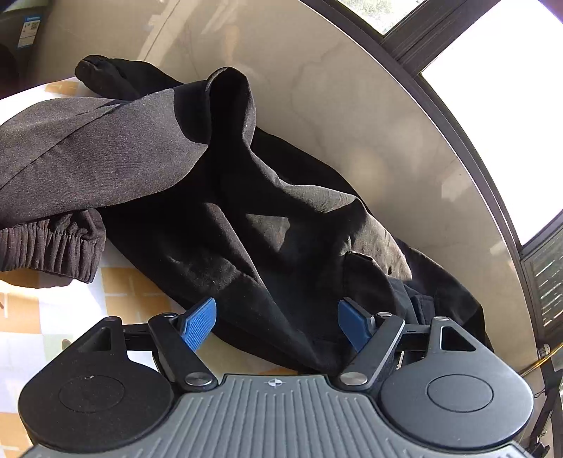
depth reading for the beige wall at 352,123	413 mm
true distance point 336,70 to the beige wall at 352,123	97 mm
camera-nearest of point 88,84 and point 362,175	point 88,84
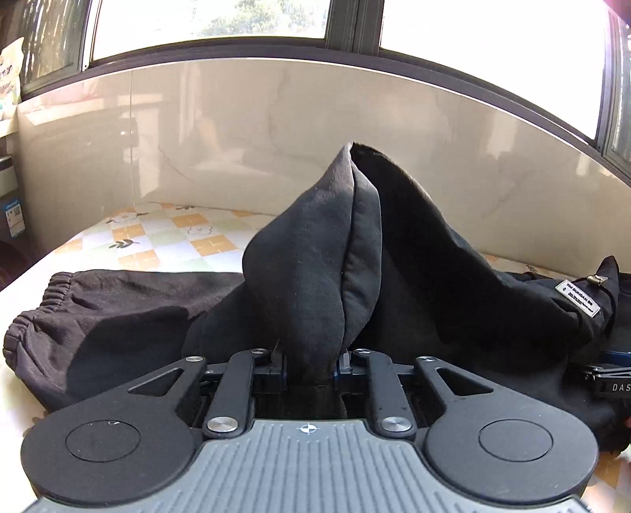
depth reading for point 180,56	442 mm
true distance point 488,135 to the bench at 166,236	526 mm
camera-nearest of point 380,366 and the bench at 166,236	point 380,366
